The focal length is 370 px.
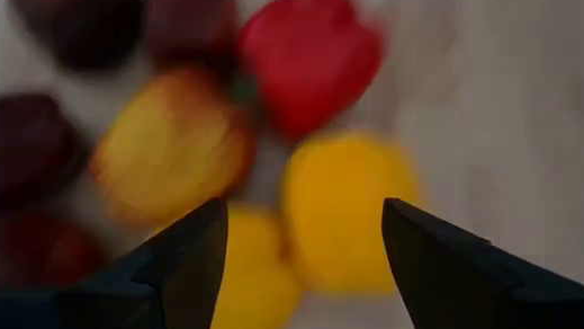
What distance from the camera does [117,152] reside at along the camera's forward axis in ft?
0.562

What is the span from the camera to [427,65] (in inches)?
10.13

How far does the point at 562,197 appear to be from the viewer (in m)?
0.242

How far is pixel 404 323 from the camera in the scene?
223mm

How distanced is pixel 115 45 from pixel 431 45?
0.214 metres

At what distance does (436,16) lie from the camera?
26.6 cm

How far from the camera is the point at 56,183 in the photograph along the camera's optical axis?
0.206 metres

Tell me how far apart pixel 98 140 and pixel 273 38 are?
14.0 cm

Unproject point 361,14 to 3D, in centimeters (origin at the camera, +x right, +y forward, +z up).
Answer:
(3.7, 19.4, 8.1)

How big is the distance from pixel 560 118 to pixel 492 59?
0.061 m

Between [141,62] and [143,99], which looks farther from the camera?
[141,62]

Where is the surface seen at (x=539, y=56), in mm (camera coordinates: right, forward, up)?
(177, 263, 77)

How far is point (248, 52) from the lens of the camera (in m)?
0.186

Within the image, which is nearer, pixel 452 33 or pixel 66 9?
pixel 66 9

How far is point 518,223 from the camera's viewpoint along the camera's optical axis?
238 millimetres

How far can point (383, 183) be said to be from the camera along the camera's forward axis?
17.6cm

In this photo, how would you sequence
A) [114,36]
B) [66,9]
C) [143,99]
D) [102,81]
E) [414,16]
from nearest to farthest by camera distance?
[143,99]
[66,9]
[114,36]
[102,81]
[414,16]

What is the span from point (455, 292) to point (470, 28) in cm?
24.8

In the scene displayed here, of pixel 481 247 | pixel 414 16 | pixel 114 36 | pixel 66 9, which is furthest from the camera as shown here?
pixel 414 16

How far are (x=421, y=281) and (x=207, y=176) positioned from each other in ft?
0.374

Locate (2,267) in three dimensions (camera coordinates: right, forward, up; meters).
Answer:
(-0.128, 0.156, -0.046)

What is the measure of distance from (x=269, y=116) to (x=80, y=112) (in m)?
0.136
